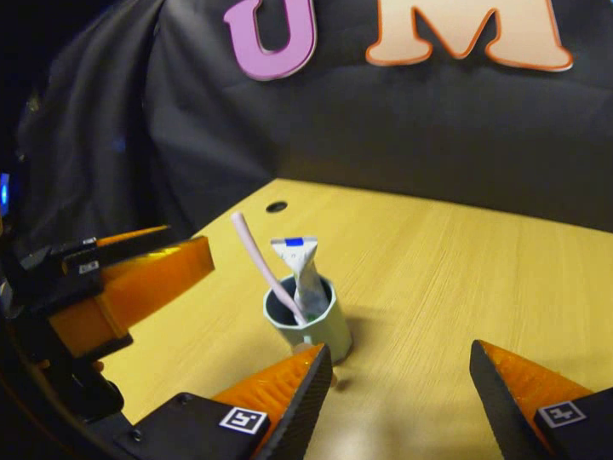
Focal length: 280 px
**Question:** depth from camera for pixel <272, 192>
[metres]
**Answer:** 0.78 m

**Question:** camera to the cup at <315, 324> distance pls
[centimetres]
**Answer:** 24 cm

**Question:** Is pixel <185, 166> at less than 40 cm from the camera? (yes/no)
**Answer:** no

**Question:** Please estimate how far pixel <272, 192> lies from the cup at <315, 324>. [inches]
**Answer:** 23 in

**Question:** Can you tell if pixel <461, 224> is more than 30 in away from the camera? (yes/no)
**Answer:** no

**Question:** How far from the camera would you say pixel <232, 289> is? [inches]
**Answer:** 19 in

